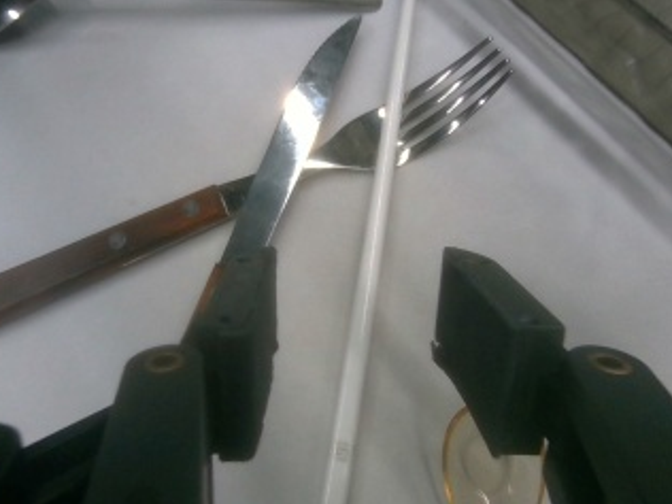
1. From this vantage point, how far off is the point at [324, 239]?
15.8 centimetres
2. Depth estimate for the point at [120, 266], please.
15.3 centimetres
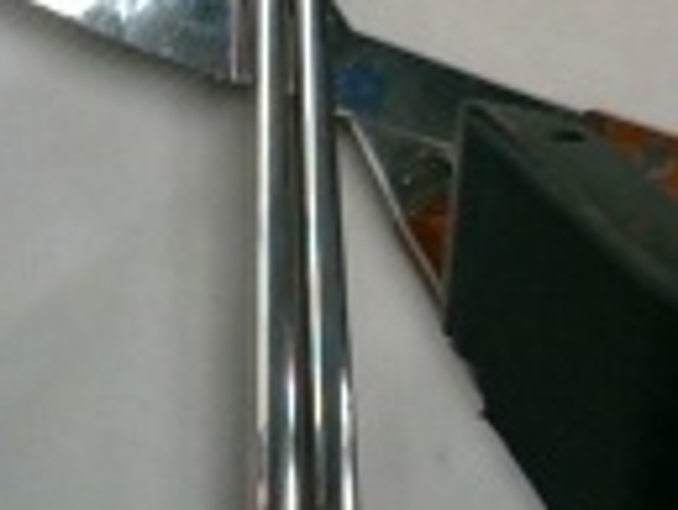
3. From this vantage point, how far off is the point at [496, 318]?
9.9 centimetres
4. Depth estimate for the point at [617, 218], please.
8.7 centimetres
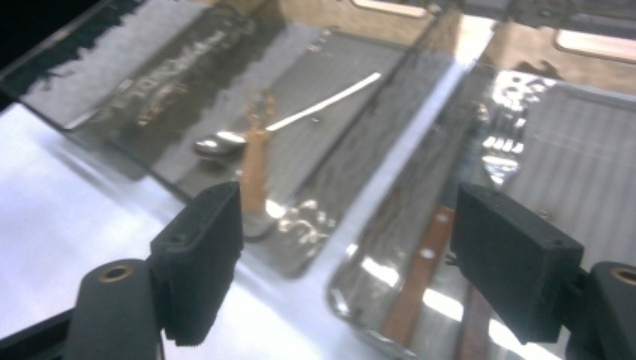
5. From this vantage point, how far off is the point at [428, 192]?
23.7 centimetres
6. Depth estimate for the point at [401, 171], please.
16.8 centimetres
